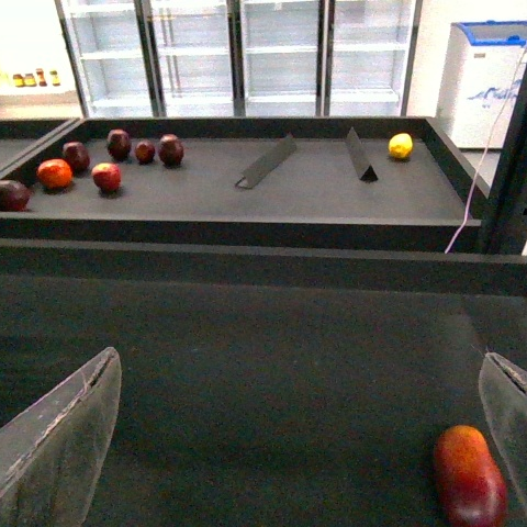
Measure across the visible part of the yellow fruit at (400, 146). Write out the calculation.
Real span ~ 8.2 cm
Edges: (400, 133), (400, 160)
Span in the image = 160 - 133 = 27 px
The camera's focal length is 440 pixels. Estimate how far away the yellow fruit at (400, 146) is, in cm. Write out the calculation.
Depth = focal length * real span / span in the image = 440 * 8.2 / 27 = 133.6 cm
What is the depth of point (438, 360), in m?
0.653
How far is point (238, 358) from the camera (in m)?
0.664
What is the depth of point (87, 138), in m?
1.503
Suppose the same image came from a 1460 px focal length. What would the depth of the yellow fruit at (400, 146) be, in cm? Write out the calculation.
Depth = focal length * real span / span in the image = 1460 * 8.2 / 27 = 443.4 cm
